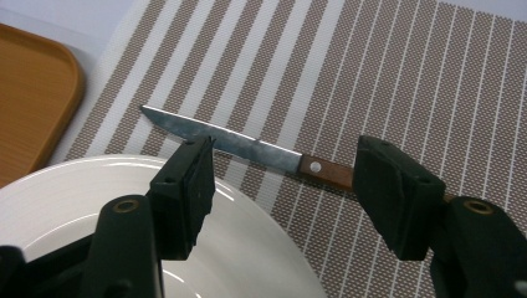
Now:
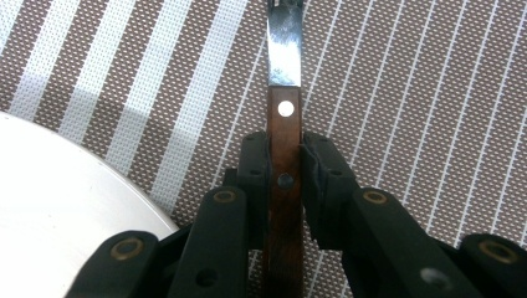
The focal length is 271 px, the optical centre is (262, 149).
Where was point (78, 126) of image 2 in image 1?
hidden
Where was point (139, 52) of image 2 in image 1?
[241, 124]
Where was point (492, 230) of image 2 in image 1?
hidden
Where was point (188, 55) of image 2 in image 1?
[273, 126]
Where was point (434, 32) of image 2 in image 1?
[439, 110]
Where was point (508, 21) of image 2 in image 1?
[489, 103]
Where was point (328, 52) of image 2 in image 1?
[367, 124]
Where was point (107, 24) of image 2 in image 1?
[220, 106]
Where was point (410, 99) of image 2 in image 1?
[427, 155]
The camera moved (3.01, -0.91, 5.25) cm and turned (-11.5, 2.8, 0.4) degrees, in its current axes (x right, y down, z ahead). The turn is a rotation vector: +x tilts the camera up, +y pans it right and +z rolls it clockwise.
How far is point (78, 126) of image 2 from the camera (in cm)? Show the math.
Same point in image 1: hidden, so can't triangulate
Depth ≈ 11.2 cm
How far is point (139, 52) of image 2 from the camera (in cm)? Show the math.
Same point in image 1: (241, 124)
Lens distortion: small
Corrected for the turn = (241, 124) rotated by (11.5, -2.8, -0.4) degrees = (226, 67)
Disparity in x = 226 - 139 = 87 px
Pixels from centre = 226 - 262 = -36 px
Depth = (focal length × move right - pixels from centre × move ahead) / disparity = (271 × 3.01 - (-36) × 5.25) / 87 = (815.71 - (-189)) / 87 = 1004.71 / 87 = 11.5 cm
